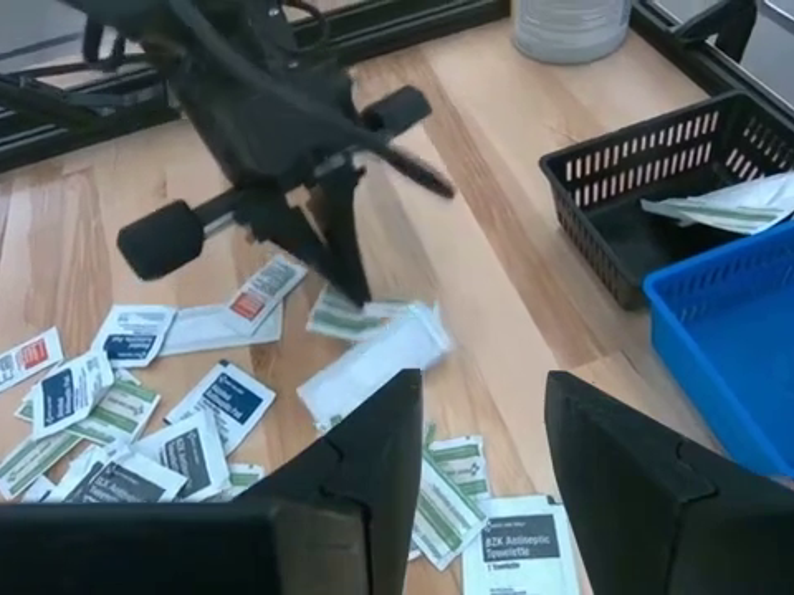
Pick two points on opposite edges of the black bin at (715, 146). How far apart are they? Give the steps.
True size ≈ 15.5 cm
Edge pixels: (576, 243), (764, 109)
Size in pixels = sqrt((764 - 576)^2 + (243 - 109)^2) = 231 px
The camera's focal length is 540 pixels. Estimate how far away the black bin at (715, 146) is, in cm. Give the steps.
Depth = focal length * true size / size in pixels = 540 * 15.5 / 231 = 36.2 cm
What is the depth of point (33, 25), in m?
2.41
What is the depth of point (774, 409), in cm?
28.5
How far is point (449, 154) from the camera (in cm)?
43.1
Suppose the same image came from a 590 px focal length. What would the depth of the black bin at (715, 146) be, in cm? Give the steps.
Depth = focal length * true size / size in pixels = 590 * 15.5 / 231 = 39.6 cm
